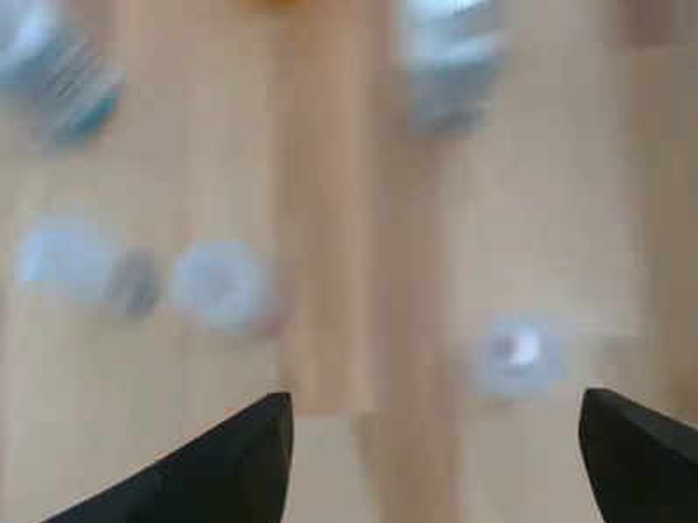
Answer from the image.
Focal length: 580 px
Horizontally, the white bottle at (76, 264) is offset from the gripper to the left.
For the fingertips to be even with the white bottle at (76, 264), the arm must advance 0.118 m.
